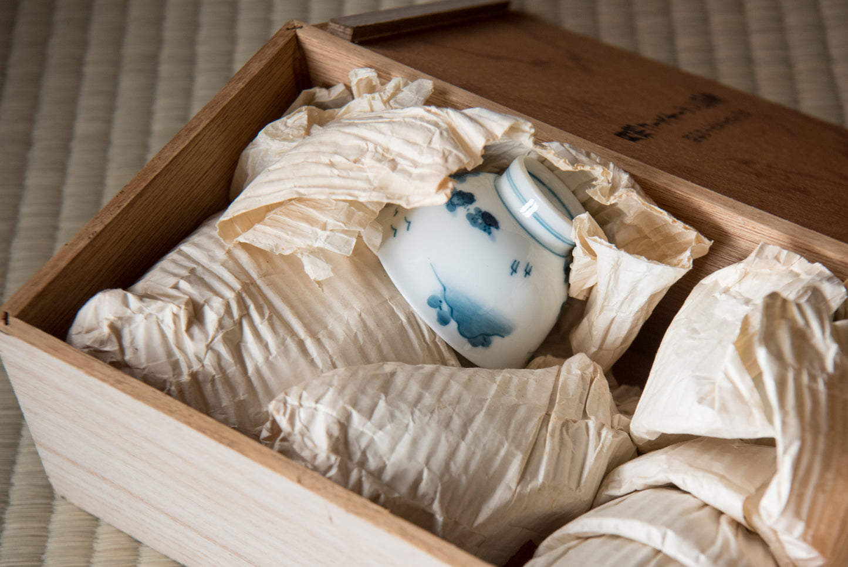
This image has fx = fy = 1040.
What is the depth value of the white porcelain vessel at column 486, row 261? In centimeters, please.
about 33.2 cm
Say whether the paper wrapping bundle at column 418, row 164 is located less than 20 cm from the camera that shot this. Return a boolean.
false
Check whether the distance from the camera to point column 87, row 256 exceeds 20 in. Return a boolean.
false
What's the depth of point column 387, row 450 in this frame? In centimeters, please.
about 29.9 cm
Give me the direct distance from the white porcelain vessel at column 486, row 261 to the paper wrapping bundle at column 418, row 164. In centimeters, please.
about 3.8 cm
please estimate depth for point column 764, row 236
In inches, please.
about 13.7 in
